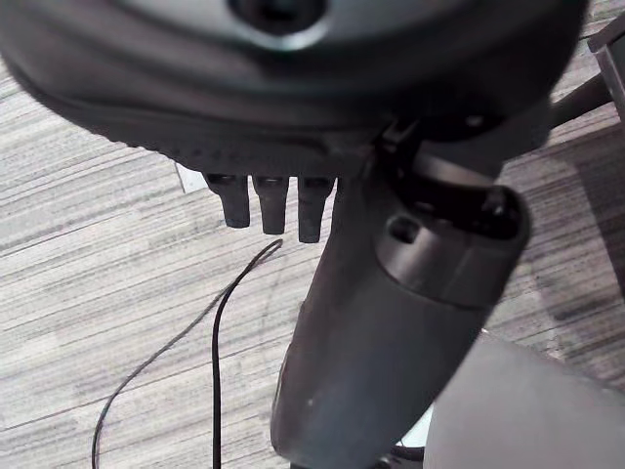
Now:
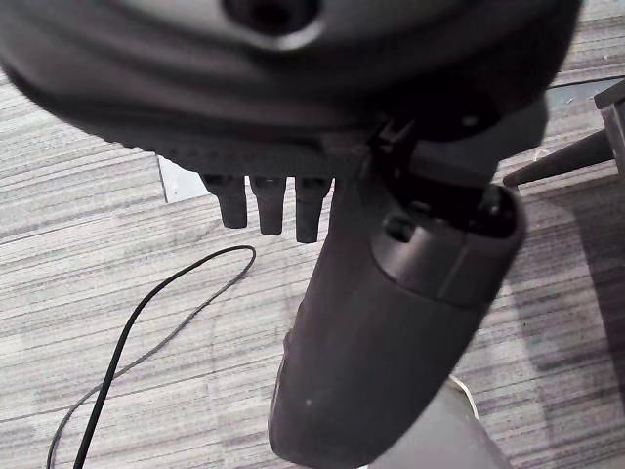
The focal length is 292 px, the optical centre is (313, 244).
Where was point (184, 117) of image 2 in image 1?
on the gripper
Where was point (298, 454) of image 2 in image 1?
on the gripper
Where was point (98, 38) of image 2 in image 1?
on the gripper
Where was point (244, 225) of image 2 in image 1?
on the gripper
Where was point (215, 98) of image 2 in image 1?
on the gripper
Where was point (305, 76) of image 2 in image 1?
on the gripper
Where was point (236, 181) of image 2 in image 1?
on the gripper
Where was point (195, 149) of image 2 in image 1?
on the gripper
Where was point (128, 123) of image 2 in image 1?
on the gripper
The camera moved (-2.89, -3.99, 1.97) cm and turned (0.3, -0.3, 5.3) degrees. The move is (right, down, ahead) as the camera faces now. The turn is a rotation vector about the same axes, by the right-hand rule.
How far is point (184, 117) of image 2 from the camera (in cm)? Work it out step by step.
In image 1: it moves with the camera, so can't triangulate
Depth ≈ 4.6 cm
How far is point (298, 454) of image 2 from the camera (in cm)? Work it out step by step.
In image 1: it moves with the camera, so can't triangulate
Depth ≈ 9.2 cm
